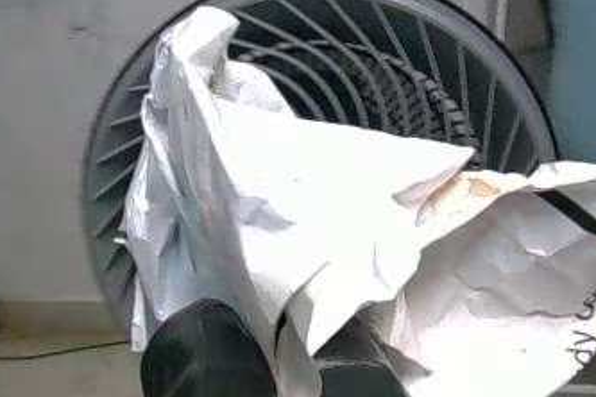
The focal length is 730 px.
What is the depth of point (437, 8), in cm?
37.2
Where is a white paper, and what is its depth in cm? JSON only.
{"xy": [272, 213], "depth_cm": 7.6}
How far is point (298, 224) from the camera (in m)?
0.08
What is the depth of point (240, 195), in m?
0.08
